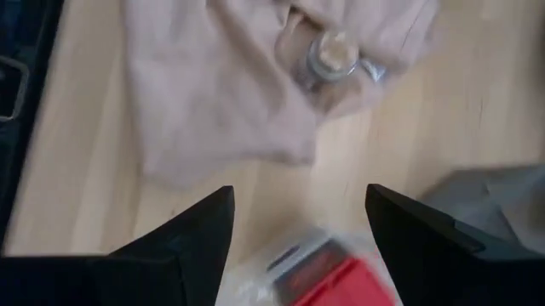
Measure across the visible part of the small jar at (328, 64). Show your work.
True size ≈ 3.4 cm
Edges: (311, 44), (341, 79)
Size in the image = sqrt((341 - 311)^2 + (79 - 44)^2) = 46 px
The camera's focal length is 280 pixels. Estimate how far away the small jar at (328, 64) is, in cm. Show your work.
Distance = focal length * true size / size in the image = 280 * 3.4 / 46 = 20.7 cm
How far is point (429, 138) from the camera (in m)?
0.27
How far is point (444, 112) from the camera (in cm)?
27.3
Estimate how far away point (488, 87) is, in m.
0.28
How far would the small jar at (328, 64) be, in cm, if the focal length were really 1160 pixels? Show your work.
Distance = focal length * true size / size in the image = 1160 * 3.4 / 46 = 85.7 cm
